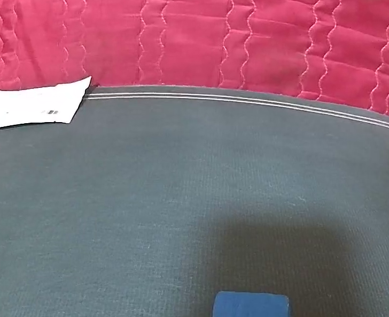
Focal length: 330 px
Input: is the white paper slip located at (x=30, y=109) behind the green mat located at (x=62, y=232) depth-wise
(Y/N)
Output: Y
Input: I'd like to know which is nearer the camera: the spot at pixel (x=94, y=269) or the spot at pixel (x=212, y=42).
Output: the spot at pixel (x=94, y=269)
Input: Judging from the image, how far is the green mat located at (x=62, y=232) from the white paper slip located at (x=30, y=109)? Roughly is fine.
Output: ~21 cm
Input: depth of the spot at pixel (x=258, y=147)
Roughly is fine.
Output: ~28 cm
